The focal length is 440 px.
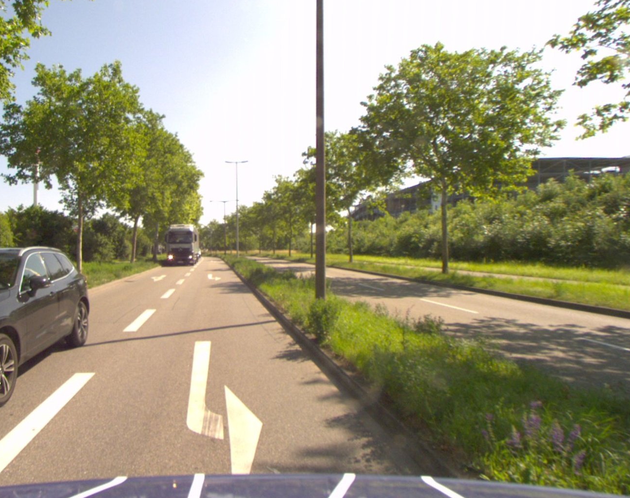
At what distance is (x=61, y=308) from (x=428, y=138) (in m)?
18.7

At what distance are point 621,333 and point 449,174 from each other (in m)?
13.2

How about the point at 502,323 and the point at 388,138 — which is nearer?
the point at 502,323

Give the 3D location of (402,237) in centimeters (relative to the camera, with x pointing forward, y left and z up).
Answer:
(5700, -926, 126)

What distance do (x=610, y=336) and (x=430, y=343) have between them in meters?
4.91

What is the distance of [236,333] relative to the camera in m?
8.58

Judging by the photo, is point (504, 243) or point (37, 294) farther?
point (504, 243)

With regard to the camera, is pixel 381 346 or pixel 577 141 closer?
pixel 381 346

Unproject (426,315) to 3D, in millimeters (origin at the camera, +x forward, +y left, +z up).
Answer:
(12278, -2564, -1683)

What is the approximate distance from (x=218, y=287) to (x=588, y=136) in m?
12.7

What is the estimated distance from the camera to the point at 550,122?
22.2m

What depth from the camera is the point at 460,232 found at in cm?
4573

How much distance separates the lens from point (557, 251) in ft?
113

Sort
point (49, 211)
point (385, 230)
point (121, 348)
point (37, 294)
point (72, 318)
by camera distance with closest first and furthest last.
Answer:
point (37, 294) < point (72, 318) < point (121, 348) < point (49, 211) < point (385, 230)

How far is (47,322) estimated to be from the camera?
5.11m

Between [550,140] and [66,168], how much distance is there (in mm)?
21278

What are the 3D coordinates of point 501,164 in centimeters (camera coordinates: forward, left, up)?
(2075, -709, 341)

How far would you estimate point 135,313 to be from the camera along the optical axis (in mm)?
11091

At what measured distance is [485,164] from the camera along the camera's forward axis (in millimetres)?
20589

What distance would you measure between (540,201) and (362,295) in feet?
104

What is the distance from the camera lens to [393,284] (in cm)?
2190

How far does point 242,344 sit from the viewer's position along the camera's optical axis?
7601mm

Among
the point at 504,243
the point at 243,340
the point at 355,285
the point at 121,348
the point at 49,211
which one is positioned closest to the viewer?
the point at 121,348
